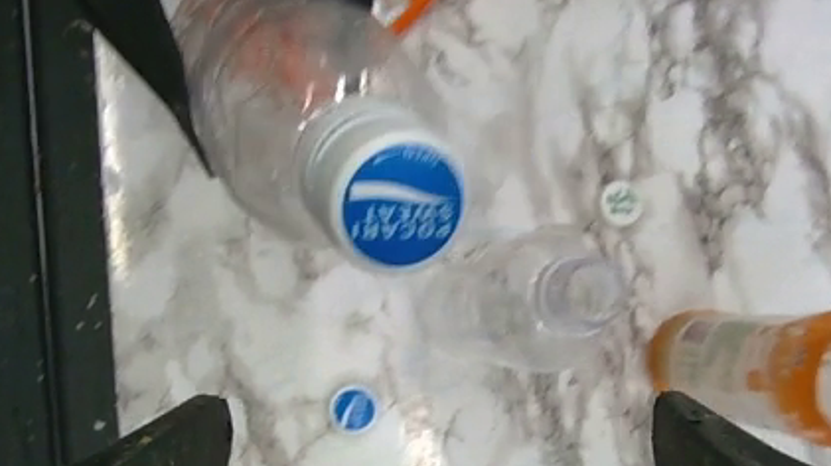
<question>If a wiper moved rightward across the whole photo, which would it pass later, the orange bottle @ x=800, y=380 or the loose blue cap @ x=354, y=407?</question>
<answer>the orange bottle</answer>
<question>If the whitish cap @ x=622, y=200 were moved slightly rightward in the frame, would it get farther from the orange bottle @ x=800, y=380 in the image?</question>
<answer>no</answer>
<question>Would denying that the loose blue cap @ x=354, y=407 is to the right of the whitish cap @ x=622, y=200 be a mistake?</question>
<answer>no</answer>
